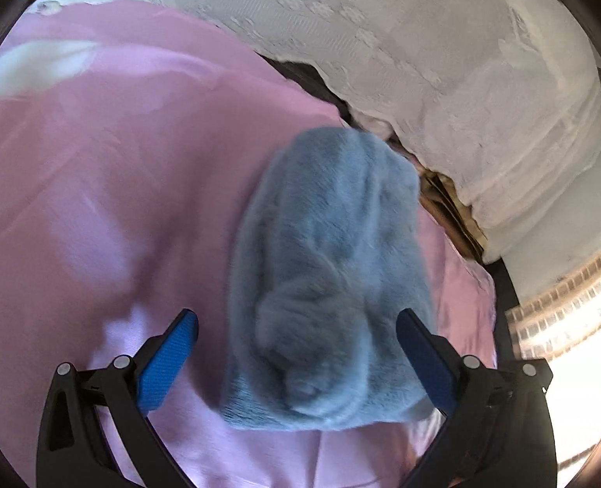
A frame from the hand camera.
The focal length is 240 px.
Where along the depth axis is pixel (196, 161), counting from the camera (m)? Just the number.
0.157

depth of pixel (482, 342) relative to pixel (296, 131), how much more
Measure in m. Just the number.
0.180

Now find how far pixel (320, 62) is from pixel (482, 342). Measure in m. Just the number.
0.786

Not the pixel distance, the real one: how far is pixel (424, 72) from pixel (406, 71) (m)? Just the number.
0.042

